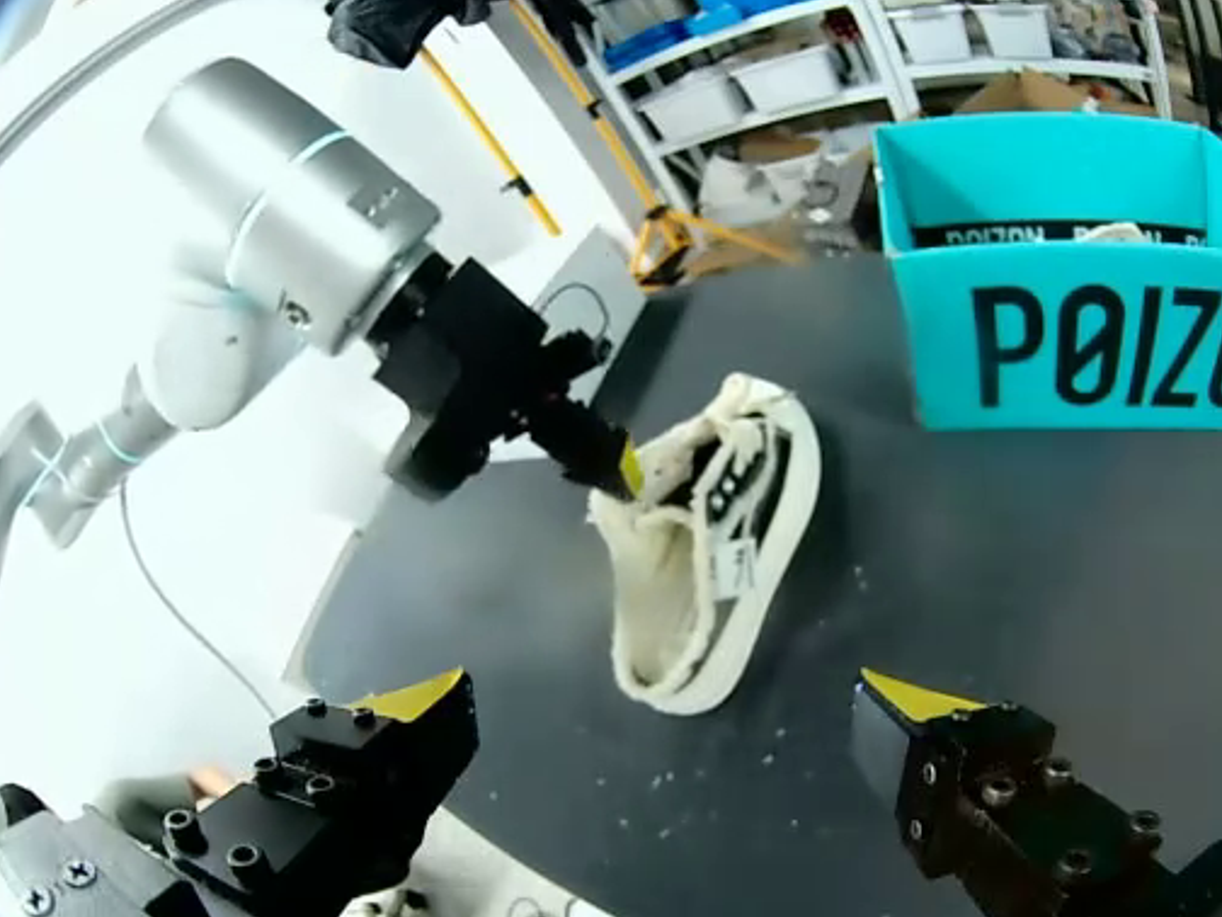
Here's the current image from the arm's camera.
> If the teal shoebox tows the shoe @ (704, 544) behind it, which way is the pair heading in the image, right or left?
right
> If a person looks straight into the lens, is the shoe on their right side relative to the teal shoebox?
yes
